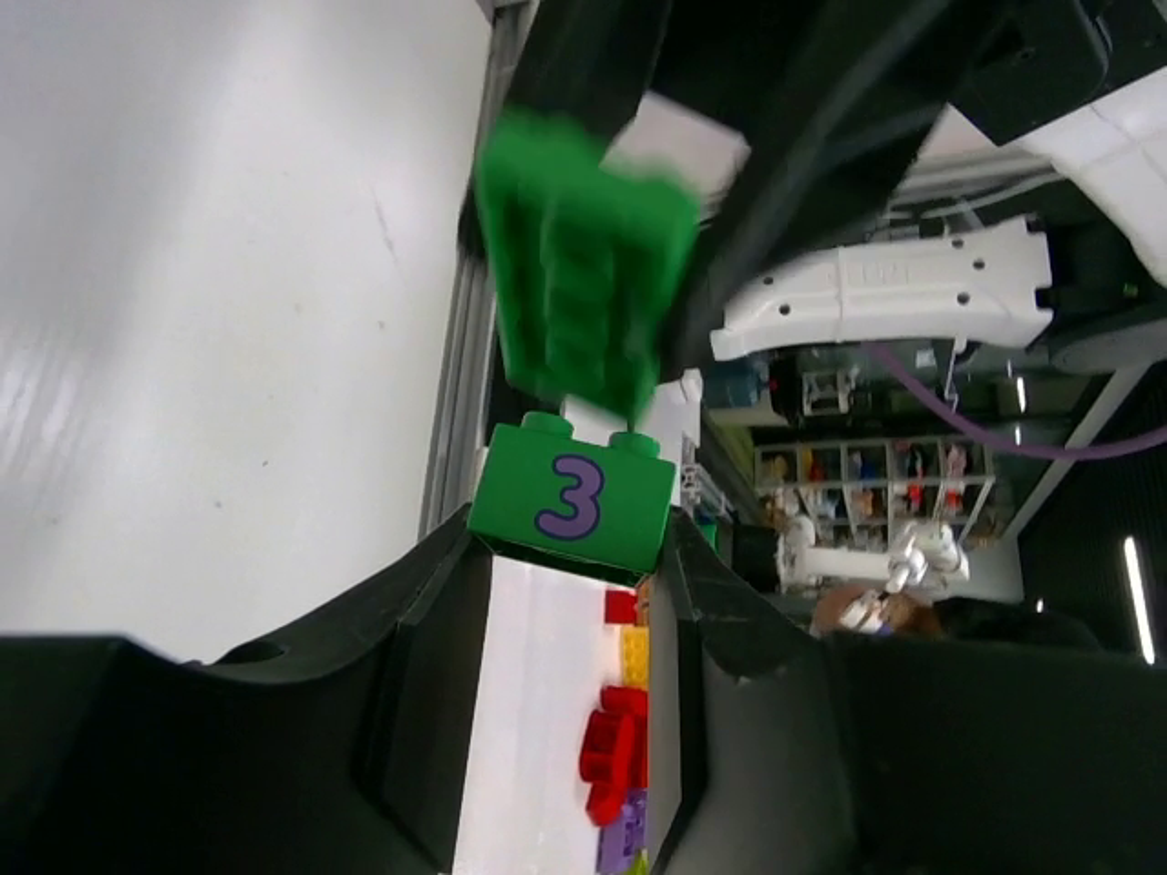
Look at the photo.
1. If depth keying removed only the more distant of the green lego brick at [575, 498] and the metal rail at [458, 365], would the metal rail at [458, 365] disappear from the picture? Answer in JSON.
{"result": "yes"}
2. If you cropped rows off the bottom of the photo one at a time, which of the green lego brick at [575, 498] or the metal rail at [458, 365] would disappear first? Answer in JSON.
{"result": "the green lego brick"}
